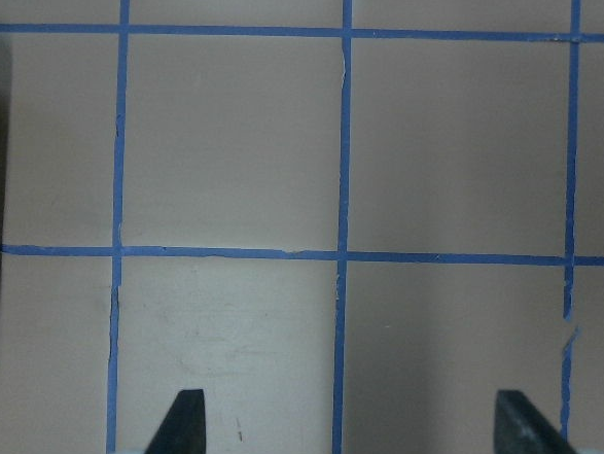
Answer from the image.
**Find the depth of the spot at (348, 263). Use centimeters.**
about 50.3 centimeters

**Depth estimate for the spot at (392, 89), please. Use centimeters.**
about 50.3 centimeters

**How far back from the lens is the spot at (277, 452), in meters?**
about 0.503 meters

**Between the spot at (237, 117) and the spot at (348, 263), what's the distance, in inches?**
about 7.6 inches

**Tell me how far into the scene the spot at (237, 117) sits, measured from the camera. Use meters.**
about 0.507 meters

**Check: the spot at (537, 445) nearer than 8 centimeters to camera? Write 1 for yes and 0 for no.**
0

